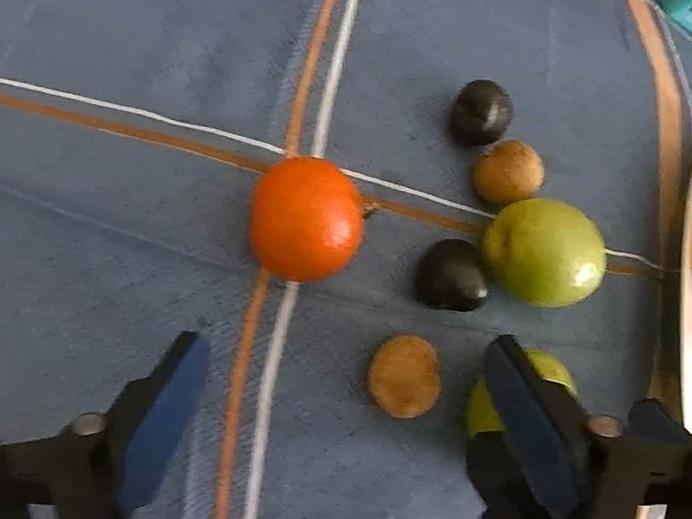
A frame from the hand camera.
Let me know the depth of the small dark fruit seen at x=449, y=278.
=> 5.2 in
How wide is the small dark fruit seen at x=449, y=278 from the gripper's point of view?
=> 0.9 in
